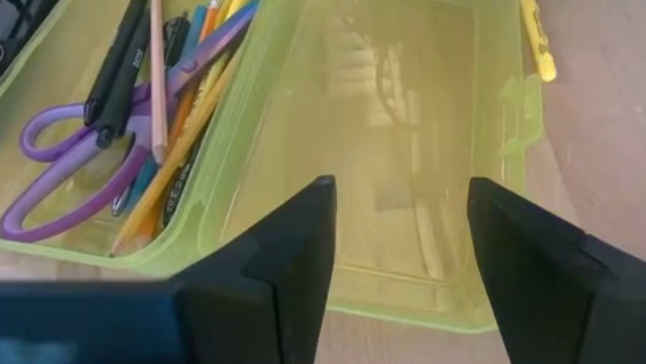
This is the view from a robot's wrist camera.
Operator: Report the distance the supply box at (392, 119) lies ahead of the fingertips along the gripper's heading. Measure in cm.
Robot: 13.4
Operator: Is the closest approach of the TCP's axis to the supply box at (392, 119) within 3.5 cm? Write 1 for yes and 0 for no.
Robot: 1
